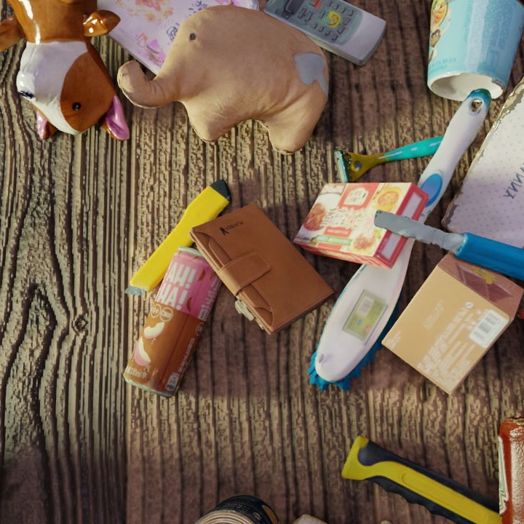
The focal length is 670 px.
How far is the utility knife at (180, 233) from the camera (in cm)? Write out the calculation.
Edge pixels: (226, 182), (129, 294)
Actual size across the line of sight ≈ 16.0 cm
Size in pixels = sqrt((226 - 129)^2 + (294 - 182)^2) = 148 px
Depth = focal length * actual size / size in pixels = 670 * 16.0 / 148 = 72.4 cm
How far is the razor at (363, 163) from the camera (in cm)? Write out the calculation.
Edge pixels: (334, 159), (440, 144)
Actual size across the line of sight ≈ 11.3 cm
Size in pixels = sqrt((440 - 334)^2 + (159 - 144)^2) = 107 px
Depth = focal length * actual size / size in pixels = 670 * 11.3 / 107 = 70.8 cm
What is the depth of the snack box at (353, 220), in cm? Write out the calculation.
Edge pixels: (293, 242), (428, 196)
Actual size across the line of sight ≈ 13.7 cm
Size in pixels = sqrt((428 - 293)^2 + (242 - 196)^2) = 143 px
Depth = focal length * actual size / size in pixels = 670 * 13.7 / 143 = 64.2 cm
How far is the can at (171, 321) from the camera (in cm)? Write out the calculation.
Edge pixels: (200, 253), (146, 391)
Actual size across the line of sight ≈ 15.1 cm
Size in pixels = sqrt((200 - 146)^2 + (391 - 253)^2) = 148 px
Depth = focal length * actual size / size in pixels = 670 * 15.1 / 148 = 68.4 cm
